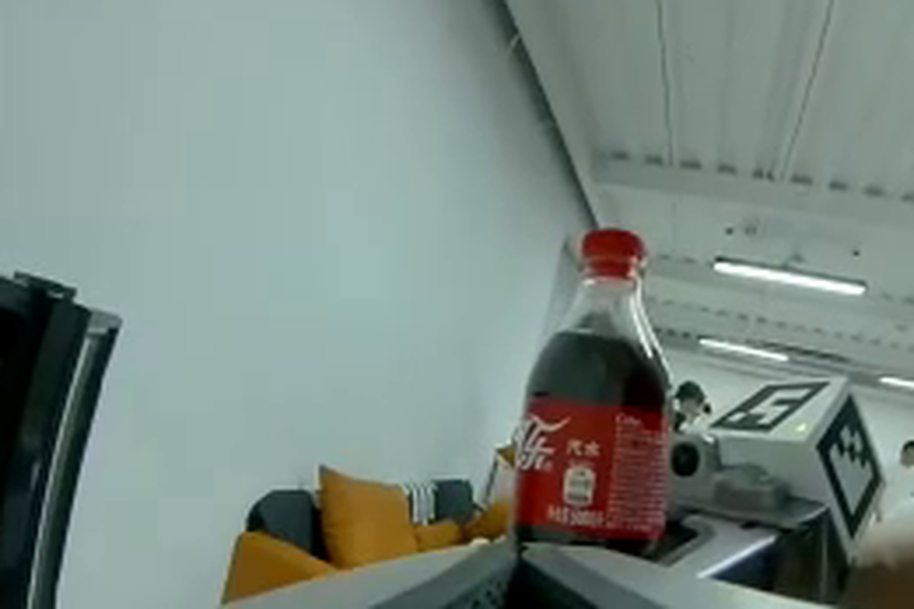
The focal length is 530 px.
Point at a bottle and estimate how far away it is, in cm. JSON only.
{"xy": [590, 435], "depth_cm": 18.5}
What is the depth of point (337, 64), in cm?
142.4
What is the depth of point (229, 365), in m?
1.245
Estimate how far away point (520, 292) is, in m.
3.054
